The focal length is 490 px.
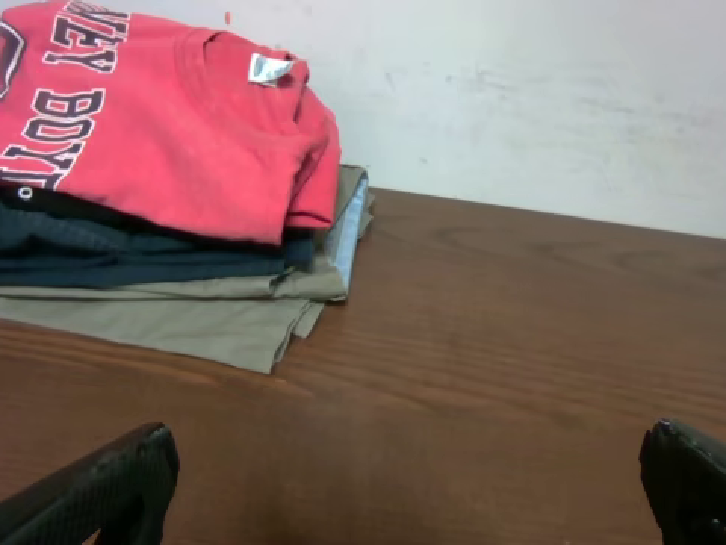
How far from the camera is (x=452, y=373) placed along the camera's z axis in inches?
13.75

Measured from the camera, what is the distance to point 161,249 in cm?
36.9

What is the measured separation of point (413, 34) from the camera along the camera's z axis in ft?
1.69

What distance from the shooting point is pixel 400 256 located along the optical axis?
47.8cm

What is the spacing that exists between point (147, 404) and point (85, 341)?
0.250 ft

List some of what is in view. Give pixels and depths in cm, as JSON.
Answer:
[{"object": "white wall", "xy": [605, 105], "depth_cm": 52.6}, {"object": "folded navy garment", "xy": [93, 249], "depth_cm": 36.0}, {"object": "T-shirt", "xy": [150, 123], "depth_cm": 34.9}]

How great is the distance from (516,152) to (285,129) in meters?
0.31

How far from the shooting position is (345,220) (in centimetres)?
47.2

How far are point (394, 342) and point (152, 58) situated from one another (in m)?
0.27

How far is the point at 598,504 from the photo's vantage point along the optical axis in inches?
10.55

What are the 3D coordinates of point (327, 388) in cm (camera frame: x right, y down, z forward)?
(-2.3, 7.6, 32.7)

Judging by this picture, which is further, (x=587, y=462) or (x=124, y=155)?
(x=124, y=155)

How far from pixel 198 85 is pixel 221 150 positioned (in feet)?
0.18

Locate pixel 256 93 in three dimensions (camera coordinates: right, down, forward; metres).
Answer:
(-0.080, -0.136, 0.382)

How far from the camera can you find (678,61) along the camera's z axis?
0.49 m

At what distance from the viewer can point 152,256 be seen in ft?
1.22

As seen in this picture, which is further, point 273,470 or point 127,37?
point 127,37

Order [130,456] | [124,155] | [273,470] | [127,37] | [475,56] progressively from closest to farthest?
1. [130,456]
2. [273,470]
3. [124,155]
4. [127,37]
5. [475,56]
